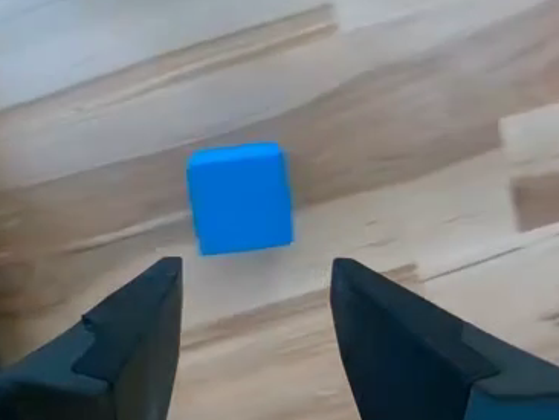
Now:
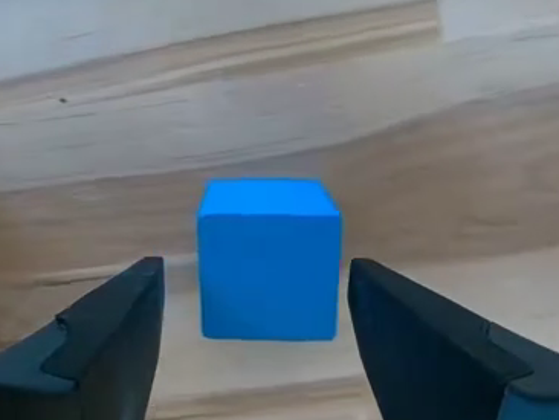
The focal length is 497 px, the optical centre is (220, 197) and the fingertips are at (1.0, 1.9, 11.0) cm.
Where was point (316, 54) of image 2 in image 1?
[255, 52]
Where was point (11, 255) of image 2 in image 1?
[48, 233]
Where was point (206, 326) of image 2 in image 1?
[203, 249]
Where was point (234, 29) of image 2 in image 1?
[195, 42]
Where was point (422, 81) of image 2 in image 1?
[330, 62]
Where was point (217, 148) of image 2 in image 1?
[194, 129]
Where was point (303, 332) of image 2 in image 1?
[270, 240]
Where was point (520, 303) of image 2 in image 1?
[426, 213]
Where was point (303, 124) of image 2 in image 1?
[252, 104]
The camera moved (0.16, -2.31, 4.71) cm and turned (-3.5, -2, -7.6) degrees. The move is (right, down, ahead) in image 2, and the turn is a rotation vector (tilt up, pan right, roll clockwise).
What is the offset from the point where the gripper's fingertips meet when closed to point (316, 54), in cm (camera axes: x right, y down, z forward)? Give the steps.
In image 1: (255, 52)
Lens distortion: small
With the camera's turn undone = (255, 52) rotated by (3.5, 2, 7.6) degrees = (295, 25)
Shift in y = 25 - 54 = -29 px
Pixels from centre = 25 - 197 = -172 px
Depth = (focal length · move down - pixels from centre · move ahead) / shift = (497 · (-2.31) - (-172) · 4.71) / (-29) = (-1148.07 - (-810.12)) / (-29) = -337.95 / (-29) = 11.7 cm
Right of the camera = (x - centre x) · depth / focal length = (316 - 220) · 11.7 / 497 = 2.3 cm
Down from the camera = (y - centre y) · depth / focal length = (54 - 197) · 11.7 / 497 = -3.4 cm
From the fingertips = (right, down, depth) - fingertips = (2.3, -3.4, 11.7) - (1.0, 1.9, 11.0) = (1.3, -5.3, 0.7) cm
Between the fingers? no
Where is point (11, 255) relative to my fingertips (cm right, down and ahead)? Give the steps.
In image 1: (48, 233)
Lens distortion: small
With the camera's turn undone = (48, 233) rotated by (3.5, 2, 7.6) degrees = (66, 181)
Shift in y = 181 - 255 = -74 px
Pixels from centre = 181 - 197 = -16 px
Depth = (focal length · move down - pixels from centre · move ahead) / shift = (497 · (-2.31) - (-16) · 4.71) / (-74) = (-1148.07 - (-75.36)) / (-74) = -1072.71 / (-74) = 14.5 cm
Right of the camera = (x - centre x) · depth / focal length = (11 - 220) · 14.5 / 497 = -6.1 cm
Down from the camera = (y - centre y) · depth / focal length = (255 - 197) · 14.5 / 497 = 1.7 cm
From the fingertips = (right, down, depth) - fingertips = (-6.1, 1.7, 14.5) - (1.0, 1.9, 11.0) = (-7.1, -0.2, 3.5) cm
Between the fingers? no
